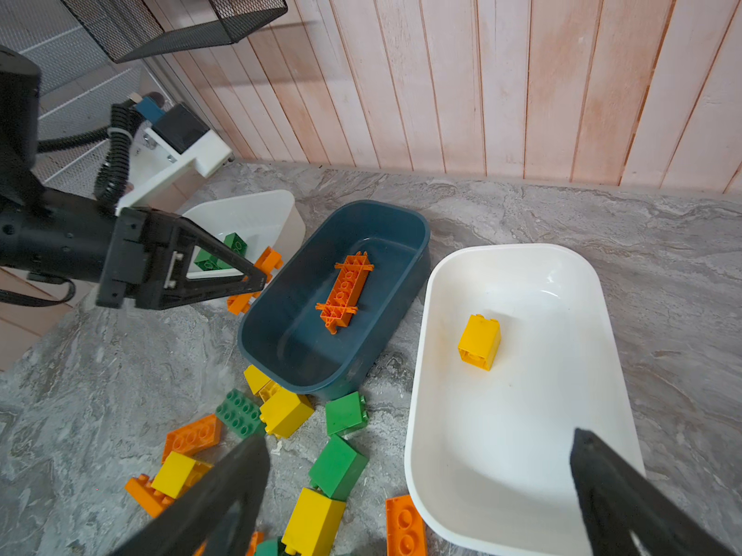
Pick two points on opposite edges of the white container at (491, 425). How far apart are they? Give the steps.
True size: about 16.5 cm
Edge pixels: (412, 399), (628, 399)
Size in pixels = 628 - 412 = 216 px
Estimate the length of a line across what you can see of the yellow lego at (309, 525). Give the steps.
True size: about 4.1 cm
Edge pixels: (290, 518), (335, 535)
Size in pixels = sqrt((335 - 290)^2 + (535 - 518)^2) = 48 px
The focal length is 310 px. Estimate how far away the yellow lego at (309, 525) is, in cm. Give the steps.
Distance from the camera = focal length * true size / size in pixels = 310 * 4.1 / 48 = 26.5 cm
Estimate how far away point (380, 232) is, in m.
0.47
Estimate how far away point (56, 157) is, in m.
0.58
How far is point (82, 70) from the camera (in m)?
0.58
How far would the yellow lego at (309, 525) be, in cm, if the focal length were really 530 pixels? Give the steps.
Distance from the camera = focal length * true size / size in pixels = 530 * 4.1 / 48 = 45.3 cm
